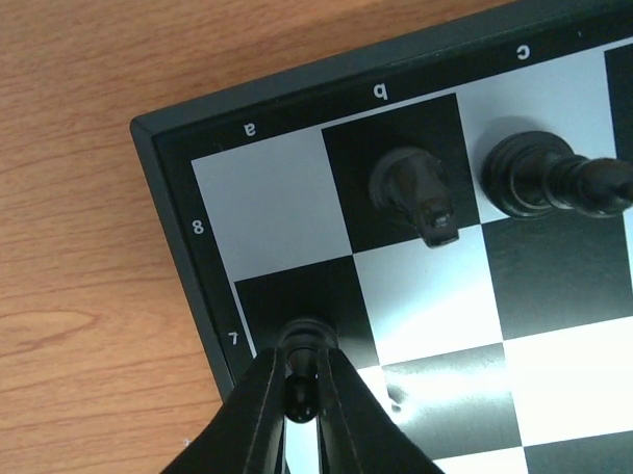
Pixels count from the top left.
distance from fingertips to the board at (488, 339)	5 cm.
